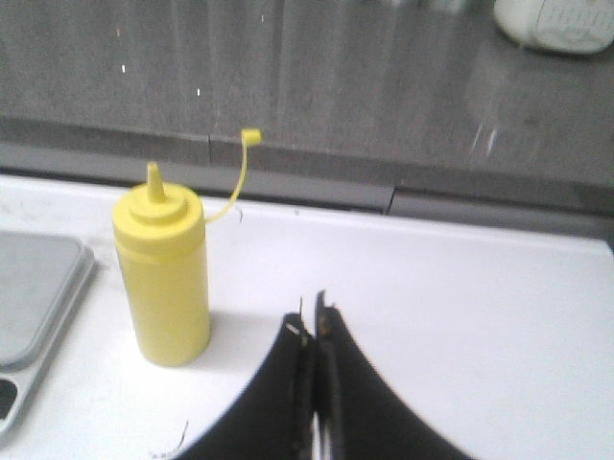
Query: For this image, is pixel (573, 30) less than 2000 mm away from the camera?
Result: yes
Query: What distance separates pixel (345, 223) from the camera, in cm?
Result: about 58.9 cm
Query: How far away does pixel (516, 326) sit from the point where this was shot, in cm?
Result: about 49.6 cm
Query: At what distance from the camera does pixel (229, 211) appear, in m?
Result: about 0.586 m
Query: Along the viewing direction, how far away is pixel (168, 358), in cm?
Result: about 41.0 cm
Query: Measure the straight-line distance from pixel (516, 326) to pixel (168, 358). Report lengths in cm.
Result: about 35.0 cm
